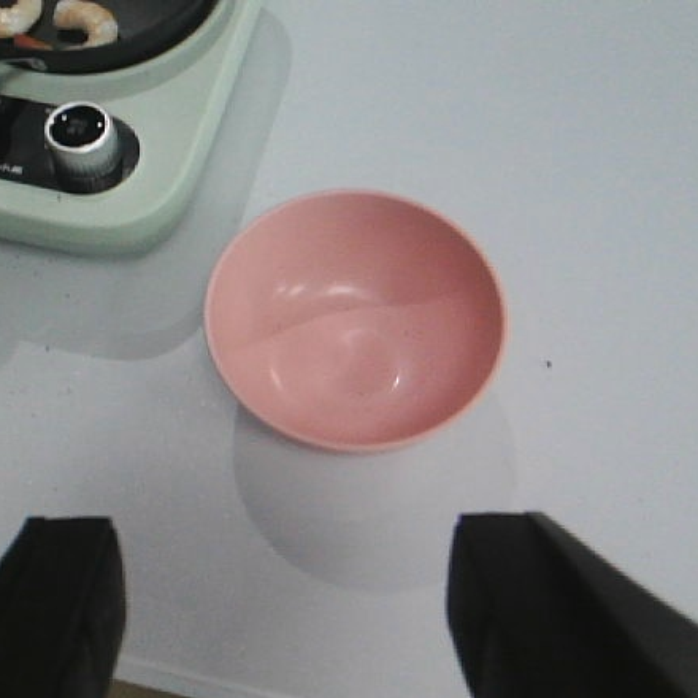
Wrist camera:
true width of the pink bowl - 12.8 cm
